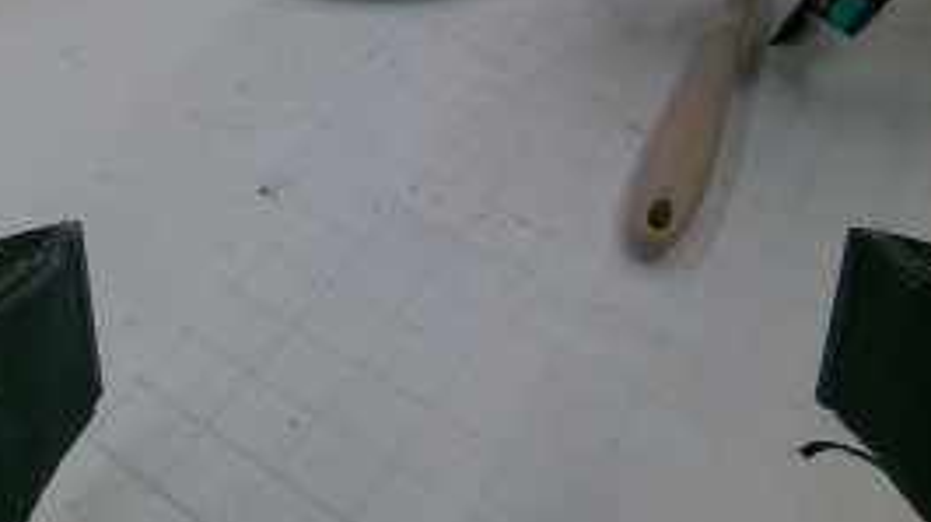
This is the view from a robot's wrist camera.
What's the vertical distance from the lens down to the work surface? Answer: 182 millimeters
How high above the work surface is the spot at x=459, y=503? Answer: 0 millimeters
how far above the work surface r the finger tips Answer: 99 millimeters
